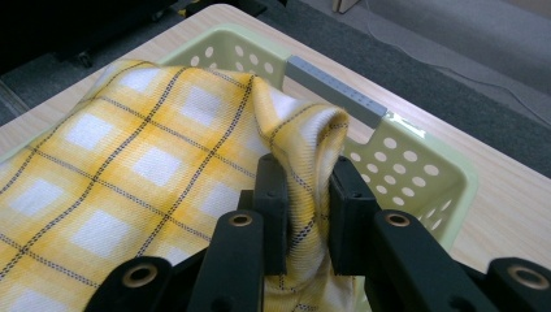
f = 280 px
Between the spot at (96, 151) and the spot at (373, 173), the one that lies farther from the camera is the spot at (373, 173).
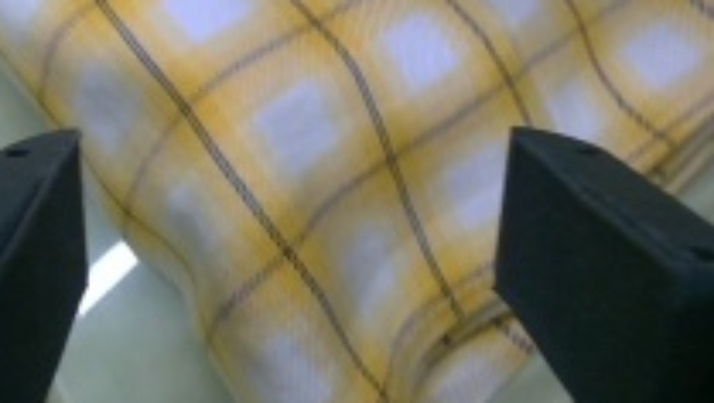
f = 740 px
Between the spot at (76, 353) and the checked cloth at (316, 8), the one that lies farther from the camera is the spot at (76, 353).
